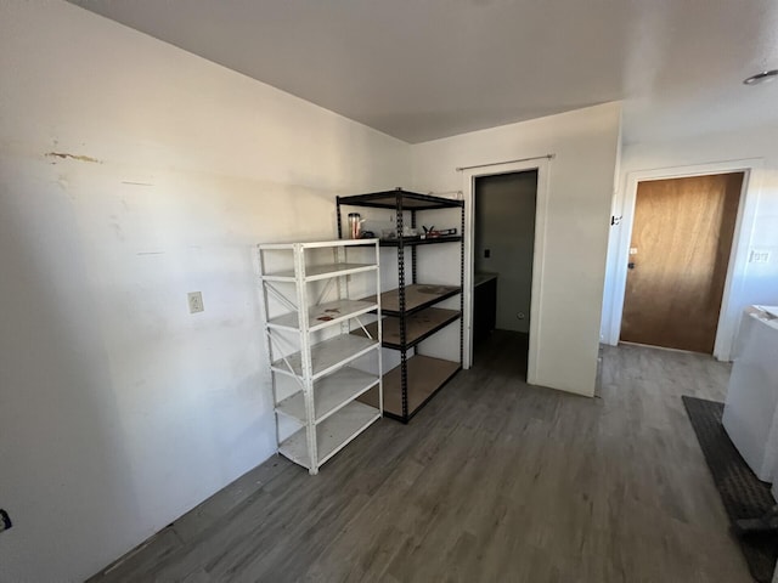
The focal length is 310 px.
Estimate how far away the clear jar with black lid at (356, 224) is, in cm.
233.7
